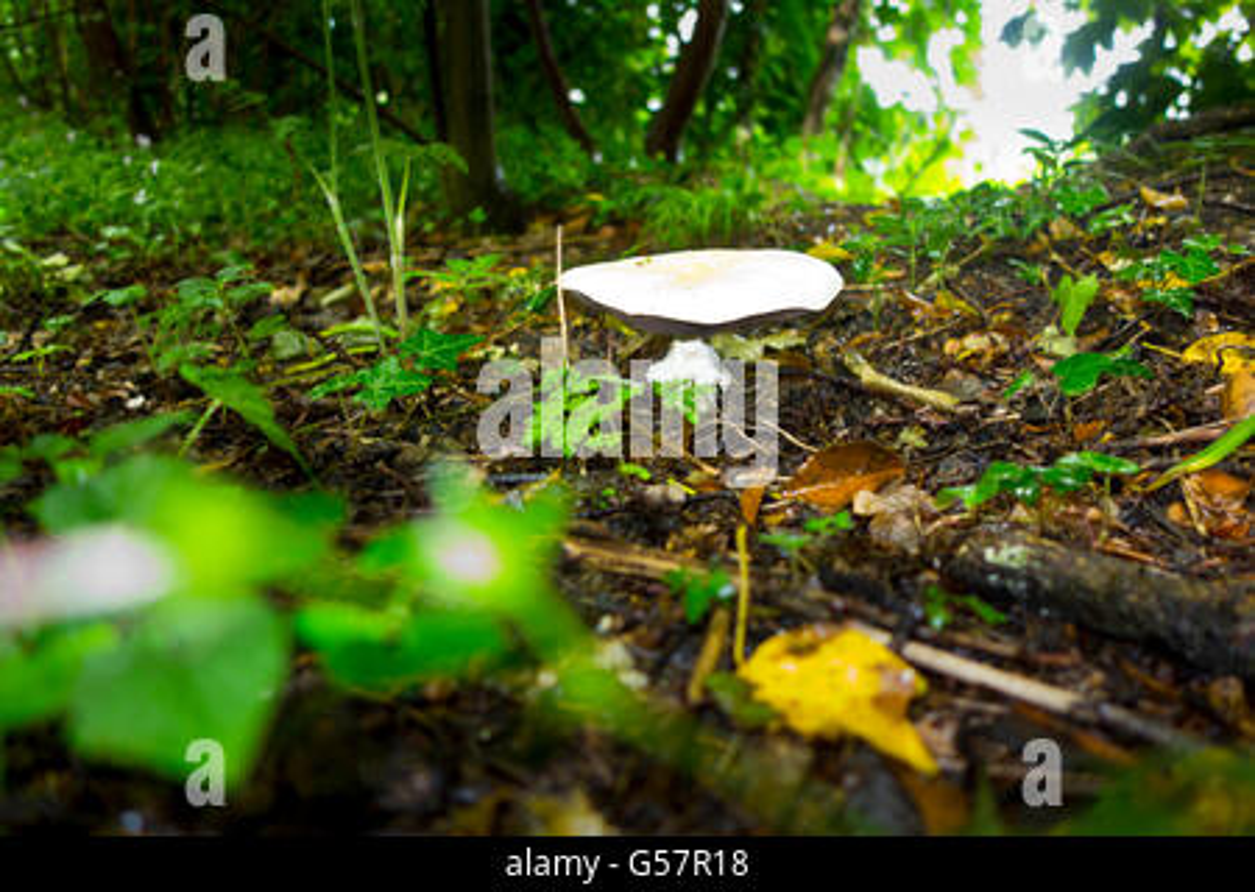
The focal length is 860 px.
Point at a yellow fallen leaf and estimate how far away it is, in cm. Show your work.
Position in the image: (840, 689)
Endpoints: (757, 650), (935, 762)
Span in the image = √((935 - 757)² + (762 - 650)²) = 210 px
Physical span ≈ 5.0 cm
Distance = focal length · physical span / span in the image = 860 · 5.0 / 210 = 20.5 cm
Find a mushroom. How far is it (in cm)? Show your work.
Position in the image: (704, 299)
Endpoints: (564, 288), (840, 288)
Span in the image = 840 - 564 = 276 px
Physical span ≈ 10.2 cm
Distance = focal length · physical span / span in the image = 860 · 10.2 / 276 = 31.8 cm
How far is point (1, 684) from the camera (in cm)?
15.4
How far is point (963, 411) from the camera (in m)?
0.341
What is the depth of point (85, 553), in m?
0.171
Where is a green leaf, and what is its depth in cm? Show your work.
Position in the image: (400, 645)
Endpoints: (297, 634), (511, 648)
Span in the image = √((511 - 297)² + (648 - 634)²) = 214 px
Physical span ≈ 4.4 cm
Distance = focal length · physical span / span in the image = 860 · 4.4 / 214 = 17.7 cm
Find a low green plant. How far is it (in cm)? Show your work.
Position in the image: (1036, 480)
Endpoints: (938, 497), (1133, 464)
Span in the image = √((1133 - 938)² + (497 - 464)²) = 198 px
Physical span ≈ 5.7 cm
Distance = focal length · physical span / span in the image = 860 · 5.7 / 198 = 24.8 cm
